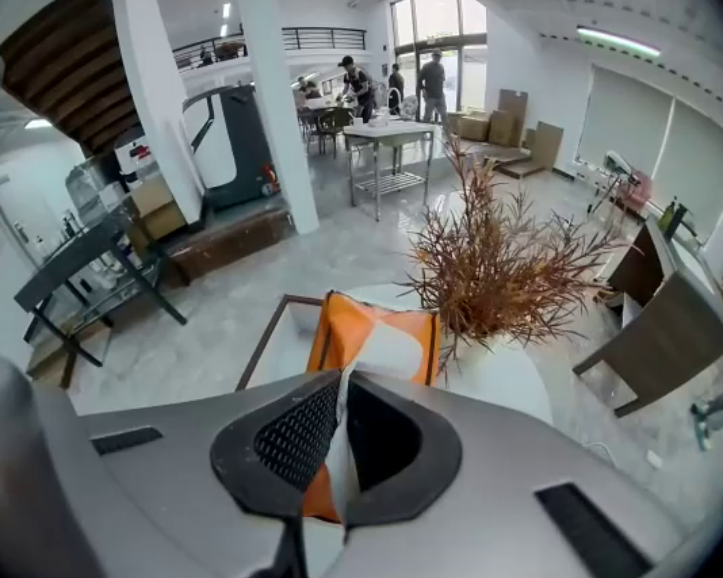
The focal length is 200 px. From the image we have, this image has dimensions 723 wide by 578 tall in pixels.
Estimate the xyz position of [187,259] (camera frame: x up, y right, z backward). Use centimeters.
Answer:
(21.3, -136.7, -126.9)

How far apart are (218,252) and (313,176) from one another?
1.275m

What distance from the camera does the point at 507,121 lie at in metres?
2.820

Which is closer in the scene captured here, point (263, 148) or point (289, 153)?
point (289, 153)

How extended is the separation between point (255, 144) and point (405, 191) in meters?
1.657

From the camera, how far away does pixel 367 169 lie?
1.956 m

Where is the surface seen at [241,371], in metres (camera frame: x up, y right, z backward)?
(-0.459, -0.634, -0.960)

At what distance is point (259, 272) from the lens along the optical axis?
1425 mm

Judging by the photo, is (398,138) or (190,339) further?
(398,138)

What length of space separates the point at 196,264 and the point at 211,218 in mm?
468

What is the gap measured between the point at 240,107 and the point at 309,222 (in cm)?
115.0

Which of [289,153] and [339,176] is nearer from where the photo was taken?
[289,153]

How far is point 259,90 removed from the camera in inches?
34.92

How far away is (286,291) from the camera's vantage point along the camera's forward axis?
1.309m

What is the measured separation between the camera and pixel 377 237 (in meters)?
1.653

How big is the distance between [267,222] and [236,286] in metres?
0.569

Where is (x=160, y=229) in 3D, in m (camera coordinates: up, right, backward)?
(0.457, -1.630, -1.163)

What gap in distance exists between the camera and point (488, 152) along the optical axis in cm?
280.5

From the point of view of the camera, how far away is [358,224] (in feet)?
5.868

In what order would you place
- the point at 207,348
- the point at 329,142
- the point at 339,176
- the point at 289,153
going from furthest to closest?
the point at 329,142 → the point at 339,176 → the point at 289,153 → the point at 207,348

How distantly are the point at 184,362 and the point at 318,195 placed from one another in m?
1.716

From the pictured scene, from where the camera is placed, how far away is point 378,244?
62.90 inches

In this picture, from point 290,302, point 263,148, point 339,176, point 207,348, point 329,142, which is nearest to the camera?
point 290,302
